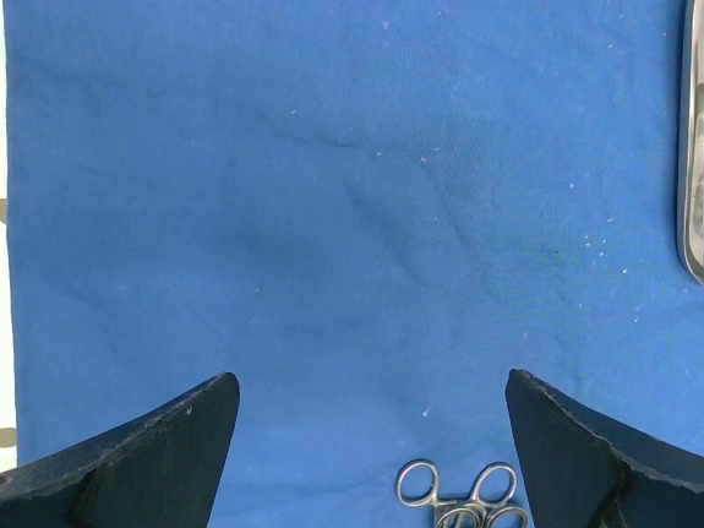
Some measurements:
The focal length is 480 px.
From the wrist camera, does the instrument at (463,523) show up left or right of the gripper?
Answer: right
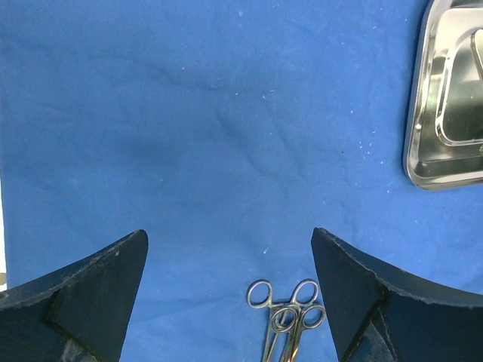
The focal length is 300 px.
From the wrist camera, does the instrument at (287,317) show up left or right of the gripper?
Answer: right
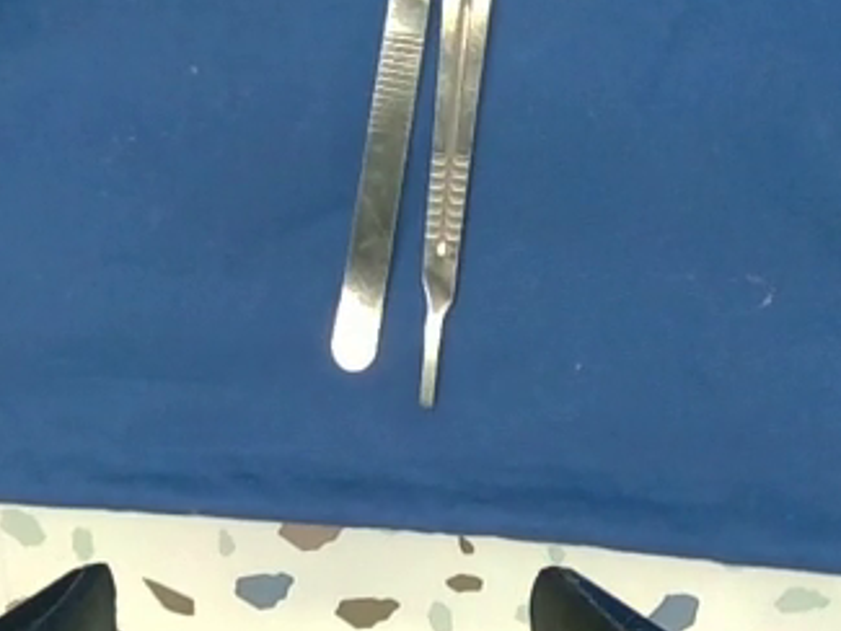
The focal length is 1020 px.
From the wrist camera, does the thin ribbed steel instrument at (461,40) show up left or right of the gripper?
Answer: right
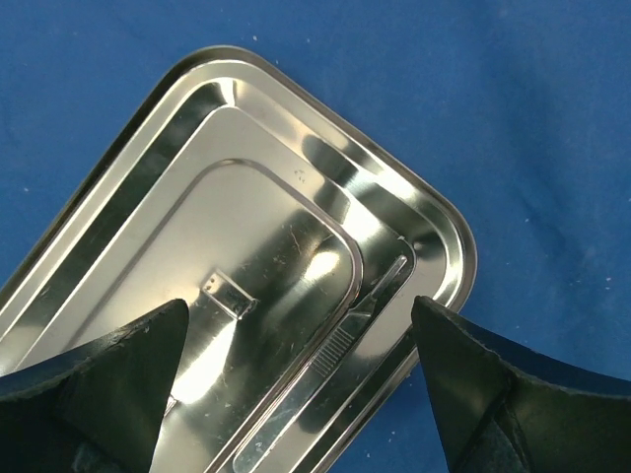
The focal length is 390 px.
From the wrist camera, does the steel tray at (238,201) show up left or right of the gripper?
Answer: left
